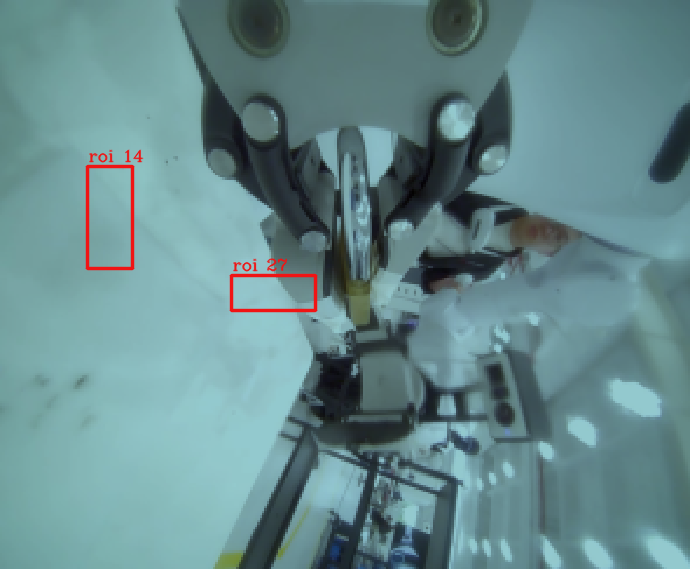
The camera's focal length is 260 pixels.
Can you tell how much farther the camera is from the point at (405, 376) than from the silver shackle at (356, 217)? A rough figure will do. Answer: 0.13m.
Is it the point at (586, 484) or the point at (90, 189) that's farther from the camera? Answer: The point at (586, 484).
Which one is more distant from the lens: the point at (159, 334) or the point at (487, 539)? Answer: The point at (487, 539).
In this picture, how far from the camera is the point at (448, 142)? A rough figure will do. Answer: 0.06m.
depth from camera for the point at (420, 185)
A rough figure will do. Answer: 0.07m.
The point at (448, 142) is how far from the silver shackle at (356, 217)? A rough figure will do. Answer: 0.03m.
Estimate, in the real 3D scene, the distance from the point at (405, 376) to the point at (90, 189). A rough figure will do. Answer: 0.26m.
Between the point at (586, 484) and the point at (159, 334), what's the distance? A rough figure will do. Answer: 4.79m.
